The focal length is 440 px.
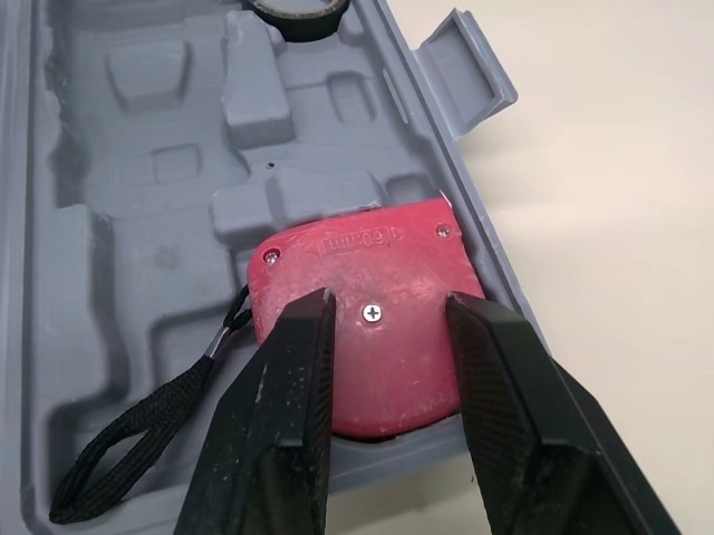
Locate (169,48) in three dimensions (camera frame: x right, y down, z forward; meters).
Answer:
(-0.067, -0.079, 0.152)

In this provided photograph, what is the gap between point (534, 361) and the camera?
0.07m

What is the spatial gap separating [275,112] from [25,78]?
0.07m

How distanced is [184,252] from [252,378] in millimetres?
67

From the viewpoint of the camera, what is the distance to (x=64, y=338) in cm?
9.9

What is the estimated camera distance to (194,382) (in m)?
0.10

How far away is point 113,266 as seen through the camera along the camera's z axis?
11.6cm

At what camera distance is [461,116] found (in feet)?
0.42

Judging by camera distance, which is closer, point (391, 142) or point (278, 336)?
point (278, 336)

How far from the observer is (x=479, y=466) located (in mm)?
80

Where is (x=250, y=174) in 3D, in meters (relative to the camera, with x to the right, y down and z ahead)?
(-0.033, -0.030, 0.133)

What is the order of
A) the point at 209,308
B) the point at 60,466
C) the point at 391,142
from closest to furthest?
the point at 60,466, the point at 209,308, the point at 391,142

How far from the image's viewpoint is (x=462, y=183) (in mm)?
122

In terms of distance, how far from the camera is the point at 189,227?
12.4 centimetres

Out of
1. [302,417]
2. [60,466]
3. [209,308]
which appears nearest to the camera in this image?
[302,417]

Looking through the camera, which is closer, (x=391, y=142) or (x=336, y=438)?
(x=336, y=438)

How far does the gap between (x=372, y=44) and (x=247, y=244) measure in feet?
0.29

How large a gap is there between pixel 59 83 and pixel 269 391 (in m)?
0.14

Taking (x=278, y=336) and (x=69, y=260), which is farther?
(x=69, y=260)

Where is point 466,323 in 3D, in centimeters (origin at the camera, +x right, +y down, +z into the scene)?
(2.2, 1.1, 8.6)

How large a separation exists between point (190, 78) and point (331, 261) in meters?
0.09

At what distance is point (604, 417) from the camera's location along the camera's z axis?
2.44 inches

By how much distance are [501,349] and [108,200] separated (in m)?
0.12
